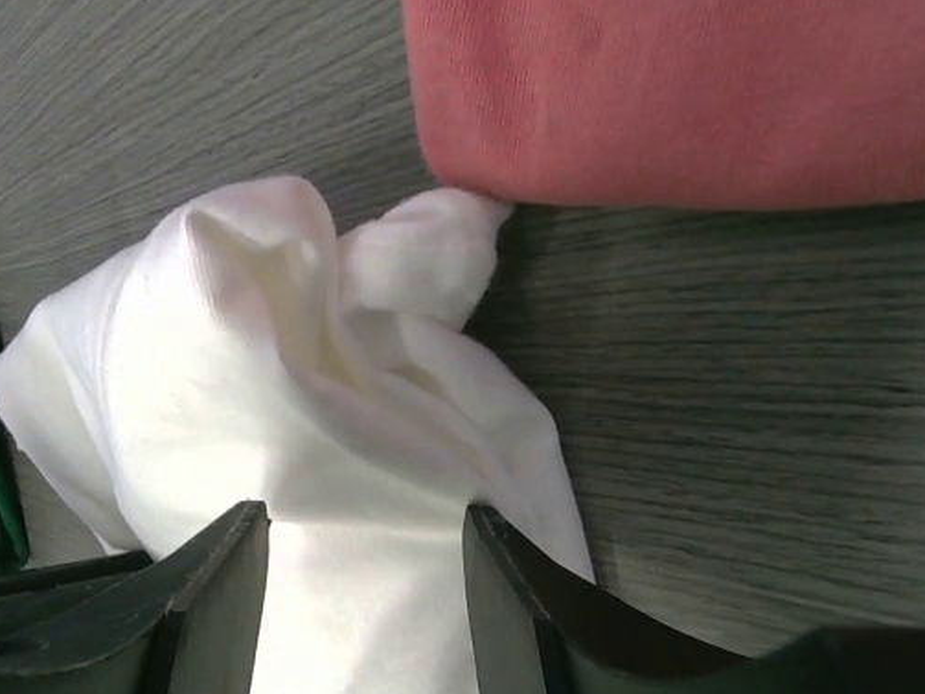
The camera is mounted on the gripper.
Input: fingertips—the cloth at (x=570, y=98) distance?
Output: Distance is 3 inches.
